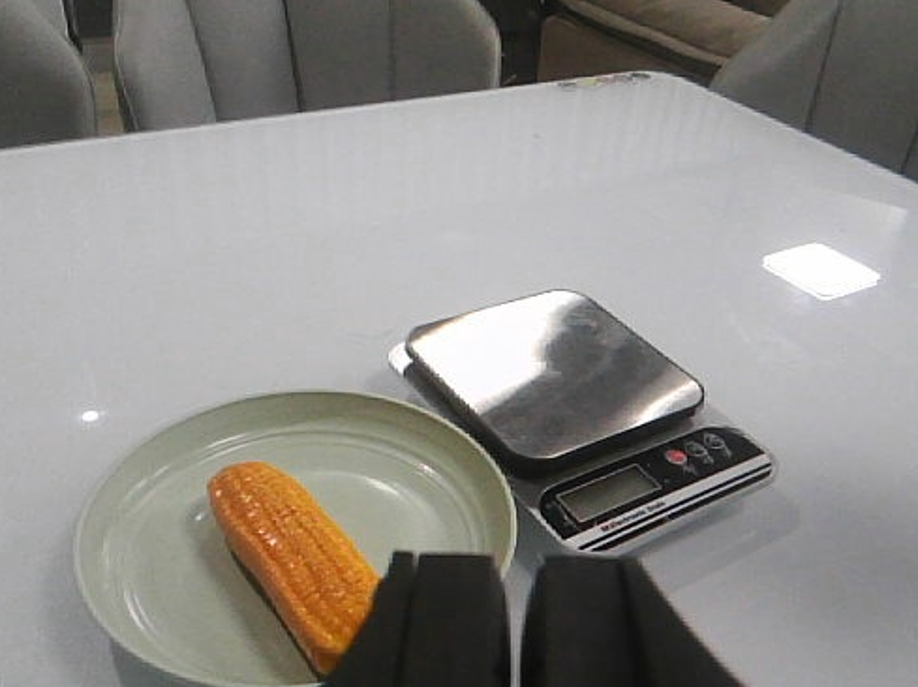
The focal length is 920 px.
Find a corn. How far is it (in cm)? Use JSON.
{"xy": [318, 582], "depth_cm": 37.7}
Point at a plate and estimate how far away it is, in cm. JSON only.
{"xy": [400, 479], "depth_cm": 48.8}
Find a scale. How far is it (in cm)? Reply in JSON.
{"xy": [605, 438], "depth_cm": 48.6}
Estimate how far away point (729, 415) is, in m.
0.578
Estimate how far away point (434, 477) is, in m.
0.486
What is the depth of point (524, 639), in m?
0.101
